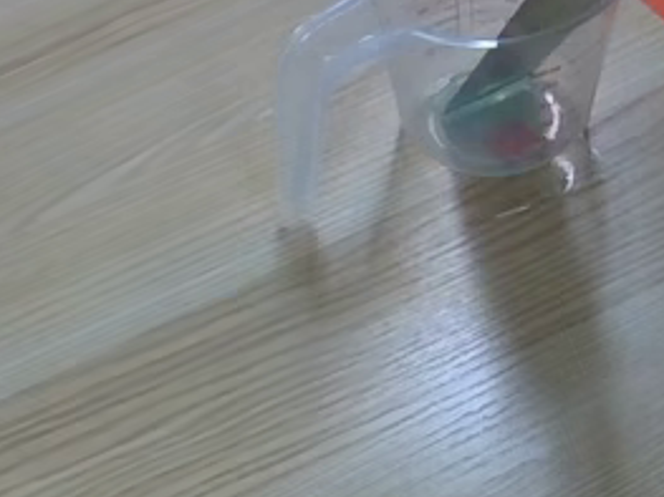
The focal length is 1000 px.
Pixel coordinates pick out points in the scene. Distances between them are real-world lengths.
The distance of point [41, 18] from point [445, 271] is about 25.5 cm.
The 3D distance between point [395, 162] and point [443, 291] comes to 6.5 cm.
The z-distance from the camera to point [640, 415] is 33.6 cm.
